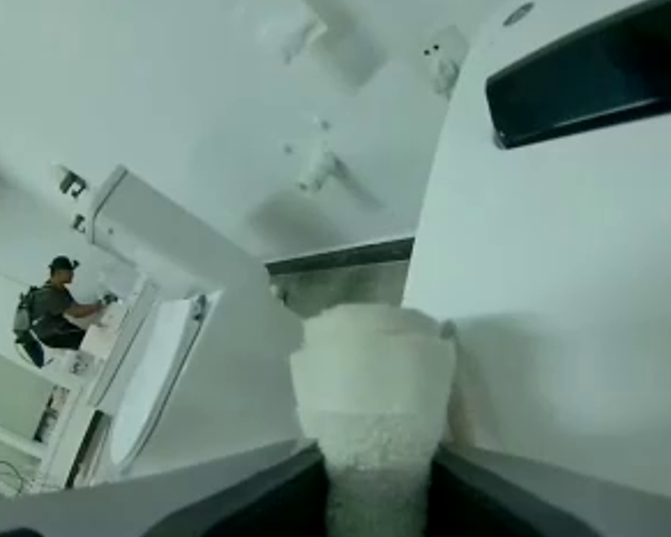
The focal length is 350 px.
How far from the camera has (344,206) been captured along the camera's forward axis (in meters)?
0.873

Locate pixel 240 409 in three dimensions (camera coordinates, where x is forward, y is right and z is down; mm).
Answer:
(784, -227, 329)

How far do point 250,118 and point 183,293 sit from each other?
0.475m

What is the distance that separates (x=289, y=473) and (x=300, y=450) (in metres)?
0.013

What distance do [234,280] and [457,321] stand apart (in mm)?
704

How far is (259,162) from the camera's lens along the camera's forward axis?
85.7cm

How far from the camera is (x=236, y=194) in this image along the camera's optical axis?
1.077 m

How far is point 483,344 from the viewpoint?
0.396ft

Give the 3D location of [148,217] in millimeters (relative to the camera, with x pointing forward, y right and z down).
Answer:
(679, -383, -104)

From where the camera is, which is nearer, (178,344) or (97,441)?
(178,344)

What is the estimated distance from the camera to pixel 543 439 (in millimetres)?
91

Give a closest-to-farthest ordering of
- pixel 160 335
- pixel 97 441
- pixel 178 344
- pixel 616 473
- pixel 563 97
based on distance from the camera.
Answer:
pixel 616 473 < pixel 563 97 < pixel 178 344 < pixel 160 335 < pixel 97 441

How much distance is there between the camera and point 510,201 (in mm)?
134

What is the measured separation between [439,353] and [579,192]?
8.4 centimetres

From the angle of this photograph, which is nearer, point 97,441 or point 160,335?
point 160,335

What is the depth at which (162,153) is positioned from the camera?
1030 mm

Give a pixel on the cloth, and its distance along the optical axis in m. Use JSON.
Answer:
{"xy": [374, 383], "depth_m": 0.085}

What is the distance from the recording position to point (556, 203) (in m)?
0.116
